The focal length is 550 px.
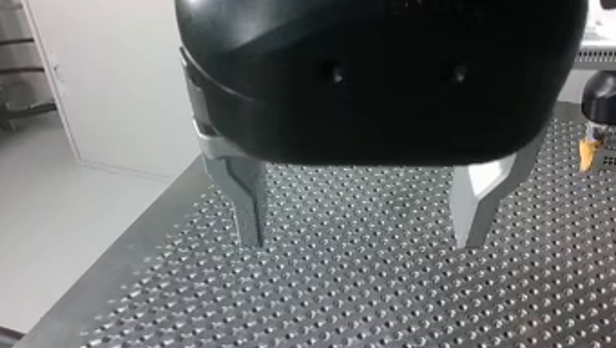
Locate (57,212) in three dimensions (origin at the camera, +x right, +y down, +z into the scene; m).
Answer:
(-0.807, 0.127, 1.796)

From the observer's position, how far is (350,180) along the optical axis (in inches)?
26.61

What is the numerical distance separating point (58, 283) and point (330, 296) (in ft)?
4.110

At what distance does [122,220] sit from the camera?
5.745ft

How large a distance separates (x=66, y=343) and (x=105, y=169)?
160.6 cm

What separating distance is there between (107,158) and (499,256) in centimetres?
166.1

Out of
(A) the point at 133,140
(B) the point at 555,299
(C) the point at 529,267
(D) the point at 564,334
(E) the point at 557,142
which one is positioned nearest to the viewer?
(D) the point at 564,334

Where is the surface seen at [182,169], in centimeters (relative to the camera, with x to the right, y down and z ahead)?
(-42.1, -1.4, 185.9)

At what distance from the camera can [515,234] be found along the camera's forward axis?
580mm

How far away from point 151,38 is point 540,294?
138.0cm

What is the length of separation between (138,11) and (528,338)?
1419mm

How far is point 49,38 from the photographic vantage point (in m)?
1.735

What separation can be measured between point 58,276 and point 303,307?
1.268 metres

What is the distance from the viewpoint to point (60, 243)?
166.7cm

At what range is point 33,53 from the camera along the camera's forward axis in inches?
82.34

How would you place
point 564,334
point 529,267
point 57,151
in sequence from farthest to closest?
point 57,151
point 529,267
point 564,334

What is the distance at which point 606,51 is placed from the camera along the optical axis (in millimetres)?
349

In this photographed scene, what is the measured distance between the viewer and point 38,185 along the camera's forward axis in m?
1.934

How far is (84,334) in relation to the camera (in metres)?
0.485

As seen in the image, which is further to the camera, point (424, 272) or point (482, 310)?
point (424, 272)

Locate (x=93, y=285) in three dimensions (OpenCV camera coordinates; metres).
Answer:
(-0.208, 0.108, 0.535)

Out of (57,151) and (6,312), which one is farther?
(57,151)

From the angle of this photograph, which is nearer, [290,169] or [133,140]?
[290,169]
